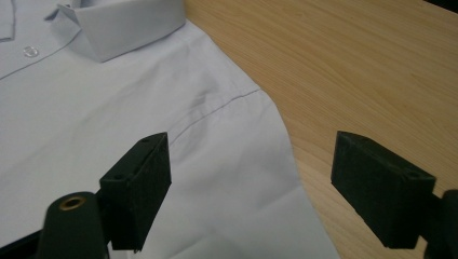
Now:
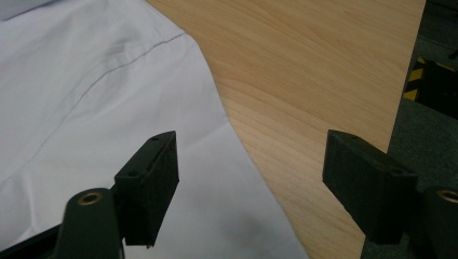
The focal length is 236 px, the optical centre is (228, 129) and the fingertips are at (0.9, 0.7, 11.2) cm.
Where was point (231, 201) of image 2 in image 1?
out of view
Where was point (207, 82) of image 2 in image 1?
[284, 143]
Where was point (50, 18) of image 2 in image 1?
[141, 64]
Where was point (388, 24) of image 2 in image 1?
[456, 91]
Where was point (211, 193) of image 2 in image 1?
out of view
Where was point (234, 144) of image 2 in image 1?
[307, 210]
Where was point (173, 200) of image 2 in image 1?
out of view
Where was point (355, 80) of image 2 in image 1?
[424, 151]
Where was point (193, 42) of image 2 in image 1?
[269, 99]
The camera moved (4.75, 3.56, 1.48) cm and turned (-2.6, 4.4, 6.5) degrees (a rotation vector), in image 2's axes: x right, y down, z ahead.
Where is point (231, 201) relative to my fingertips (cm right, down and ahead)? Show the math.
Same point in image 1: out of view, so can't triangulate
Depth ≈ 14.9 cm
Right of the camera = (x − centre x) × depth / focal length = (231 − 228) × 14.9 / 236 = 0.2 cm
Down from the camera = (y − centre y) × depth / focal length = (201 − 129) × 14.9 / 236 = 4.5 cm
From the fingertips = (right, down, depth) − fingertips = (0.2, 4.5, 14.9) − (0.9, 0.7, 11.2) = (-0.7, 3.8, 3.7) cm
If I closed now, would that point be between the fingertips? no
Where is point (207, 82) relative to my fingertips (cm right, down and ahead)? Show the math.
Same point in image 1: (284, 143)
Lens distortion: small
Corrected for the turn = (284, 143) rotated by (2.6, -4.4, -6.5) degrees = (266, 127)
Shift in x = 266 − 207 = 59 px
Pixels from centre = 266 − 228 = 38 px
Depth = (focal length × move right − pixels from centre × move ahead) / shift = (236 × 4.75 − 38 × 1.48) / 59 = (1121 − 56.24) / 59 = 1064.76 / 59 = 18.0 cm
Right of the camera = (x − centre x) × depth / focal length = (207 − 228) × 18.0 / 236 = -1.6 cm
Down from the camera = (y − centre y) × depth / focal length = (82 − 129) × 18.0 / 236 = -3.6 cm
From the fingertips = (right, down, depth) − fingertips = (-1.6, -3.6, 18.0) − (0.9, 0.7, 11.2) = (-2.5, -4.3, 6.8) cm
If I closed now, would that point be between the fingertips? no
